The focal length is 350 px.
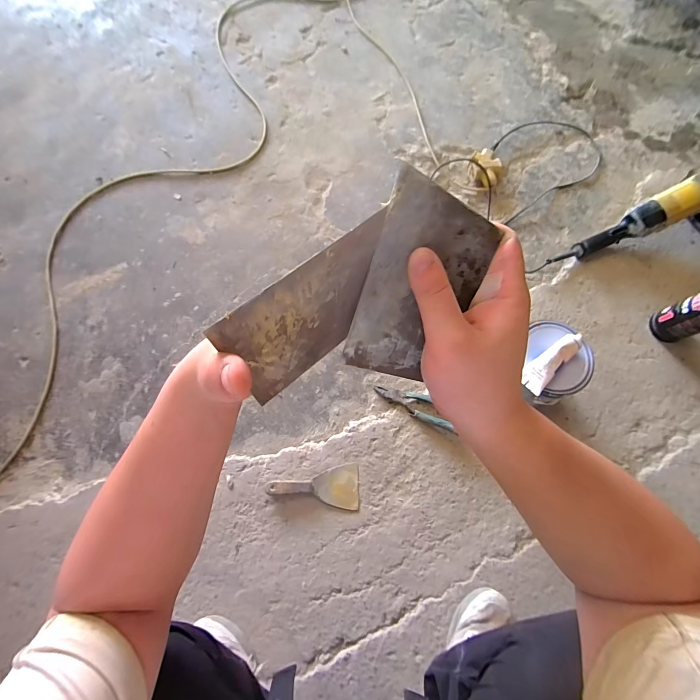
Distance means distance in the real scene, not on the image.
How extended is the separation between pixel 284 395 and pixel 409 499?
37.2cm

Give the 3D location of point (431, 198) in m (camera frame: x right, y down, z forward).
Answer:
(0.049, -0.090, 0.206)

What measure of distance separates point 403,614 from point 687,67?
70.66 inches

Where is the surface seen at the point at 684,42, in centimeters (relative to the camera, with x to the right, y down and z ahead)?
(110.4, -101.5, 114.1)

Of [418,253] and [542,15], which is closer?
[418,253]

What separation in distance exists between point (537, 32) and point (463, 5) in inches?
11.22

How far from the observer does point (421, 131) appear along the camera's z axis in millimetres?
1055

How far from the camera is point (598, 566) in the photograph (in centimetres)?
28.5

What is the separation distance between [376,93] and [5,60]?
50.92 inches

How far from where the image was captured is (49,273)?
954 mm

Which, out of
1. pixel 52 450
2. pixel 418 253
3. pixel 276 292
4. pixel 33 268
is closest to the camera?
pixel 276 292

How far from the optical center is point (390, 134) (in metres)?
1.058

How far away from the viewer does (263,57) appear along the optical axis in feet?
3.857

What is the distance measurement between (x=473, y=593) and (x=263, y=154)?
4.071ft

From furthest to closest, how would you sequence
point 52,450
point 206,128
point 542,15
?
point 542,15, point 206,128, point 52,450

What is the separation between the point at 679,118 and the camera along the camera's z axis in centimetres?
103.9

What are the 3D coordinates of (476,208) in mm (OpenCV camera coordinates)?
(367, -411, 1005)

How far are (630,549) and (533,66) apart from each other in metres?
1.453

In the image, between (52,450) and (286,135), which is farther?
(286,135)

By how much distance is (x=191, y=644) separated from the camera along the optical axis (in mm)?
373

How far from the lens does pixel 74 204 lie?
1.004 m

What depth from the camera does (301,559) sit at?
720 mm

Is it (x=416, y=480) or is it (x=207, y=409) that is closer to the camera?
(x=207, y=409)
